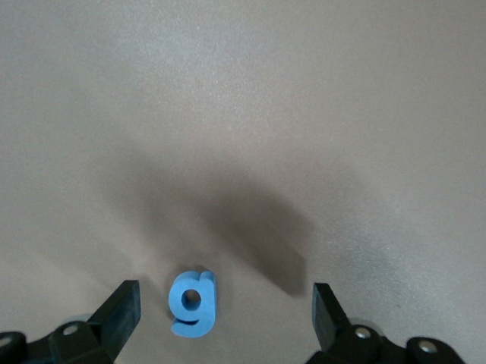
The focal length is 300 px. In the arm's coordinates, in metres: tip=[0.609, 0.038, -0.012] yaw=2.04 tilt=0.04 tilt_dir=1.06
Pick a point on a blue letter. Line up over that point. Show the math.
Blue letter: pixel (194, 318)
Where the gripper would land: (226, 296)
Offset right in the picture ≈ -0.015 m
Offset up in the picture ≈ -0.003 m
Picture right, in the arm's axes = (cos(yaw), sin(yaw)) = (cos(2.04), sin(2.04)) = (-0.452, 0.892)
Picture up, in the arm's axes = (-sin(yaw), cos(yaw)) = (-0.892, -0.452)
Move = offset right · picture right + offset up · picture up = -0.015 · (-0.452, 0.892) + (-0.003) · (-0.892, -0.452) = (0.009, -0.012) m
New position = tip + move = (0.609, 0.038) + (0.009, -0.012) = (0.618, 0.026) m
Distance to move = √(0.009² + (-0.012)²) = 0.015 m
Lined up already (within 0.02 m)? 0.015 < 0.02, so yes
